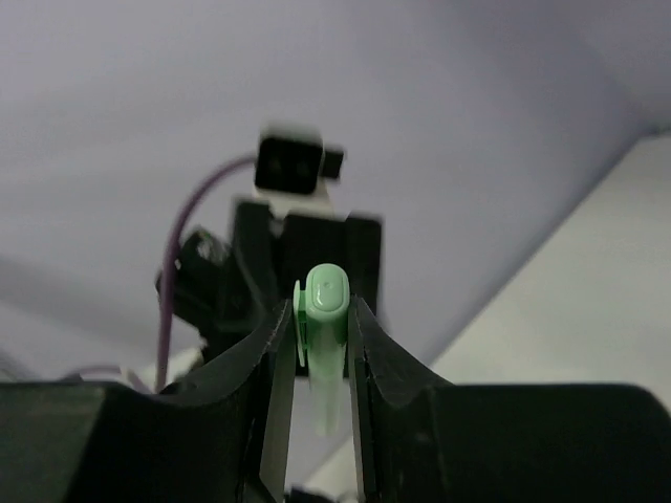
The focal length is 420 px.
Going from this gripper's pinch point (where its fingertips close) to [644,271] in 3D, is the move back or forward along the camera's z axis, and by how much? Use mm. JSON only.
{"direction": "forward", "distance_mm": 333}

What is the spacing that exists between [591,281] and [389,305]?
306 mm

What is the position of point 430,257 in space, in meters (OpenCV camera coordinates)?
(0.157, 0.005, 0.704)

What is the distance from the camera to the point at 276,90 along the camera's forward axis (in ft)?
2.08

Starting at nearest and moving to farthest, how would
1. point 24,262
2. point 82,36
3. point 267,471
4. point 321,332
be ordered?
point 267,471 → point 321,332 → point 82,36 → point 24,262

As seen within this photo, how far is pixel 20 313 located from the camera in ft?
2.19

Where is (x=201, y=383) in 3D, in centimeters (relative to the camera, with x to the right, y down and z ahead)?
(-2.5, 2.4, 7.7)

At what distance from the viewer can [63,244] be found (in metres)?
0.65

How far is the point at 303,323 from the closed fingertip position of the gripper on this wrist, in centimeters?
1.4

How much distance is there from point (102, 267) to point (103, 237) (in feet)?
0.16

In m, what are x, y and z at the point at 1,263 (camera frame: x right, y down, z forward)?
(-0.533, 0.014, 0.650)

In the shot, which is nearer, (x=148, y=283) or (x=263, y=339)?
(x=263, y=339)

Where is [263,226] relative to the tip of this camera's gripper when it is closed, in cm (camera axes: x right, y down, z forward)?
(-3.5, -3.4, 7.9)

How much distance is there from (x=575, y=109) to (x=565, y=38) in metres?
0.11

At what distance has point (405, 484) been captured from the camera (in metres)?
0.05

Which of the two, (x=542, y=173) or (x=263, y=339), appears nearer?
(x=263, y=339)

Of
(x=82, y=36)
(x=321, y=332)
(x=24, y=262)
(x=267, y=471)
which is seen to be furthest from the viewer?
(x=24, y=262)

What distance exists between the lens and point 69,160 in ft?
2.06

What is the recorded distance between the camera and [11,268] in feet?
2.14

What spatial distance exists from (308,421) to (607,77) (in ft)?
2.52

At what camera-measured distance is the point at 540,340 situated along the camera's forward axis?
53.9 centimetres

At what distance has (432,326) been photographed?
2.382ft

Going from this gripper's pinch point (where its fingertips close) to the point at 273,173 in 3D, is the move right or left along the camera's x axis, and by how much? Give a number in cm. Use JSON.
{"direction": "left", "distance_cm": 3.6}

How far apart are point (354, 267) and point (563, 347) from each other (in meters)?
0.39

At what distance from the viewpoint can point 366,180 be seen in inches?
26.49
